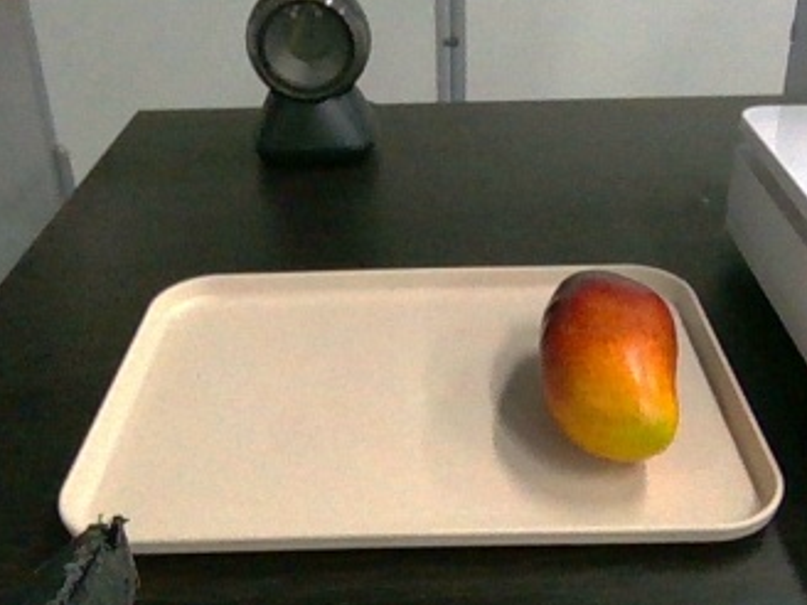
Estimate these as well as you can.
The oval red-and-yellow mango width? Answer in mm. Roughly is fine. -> 58
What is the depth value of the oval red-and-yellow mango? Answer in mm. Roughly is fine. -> 424
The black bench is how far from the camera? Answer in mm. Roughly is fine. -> 732
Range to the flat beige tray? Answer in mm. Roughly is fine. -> 490
